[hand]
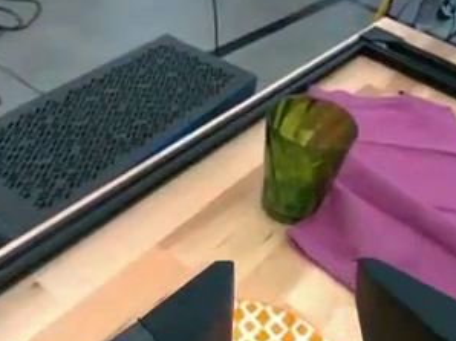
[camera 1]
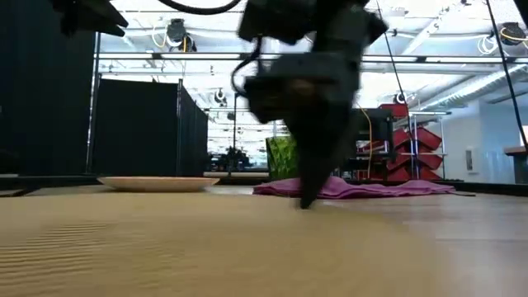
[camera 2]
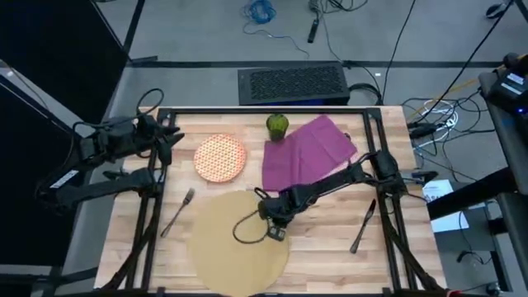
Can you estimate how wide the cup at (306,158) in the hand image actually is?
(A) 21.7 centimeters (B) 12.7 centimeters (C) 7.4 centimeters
(C) 7.4 centimeters
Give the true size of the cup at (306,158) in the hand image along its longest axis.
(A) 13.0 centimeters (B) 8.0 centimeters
(A) 13.0 centimeters
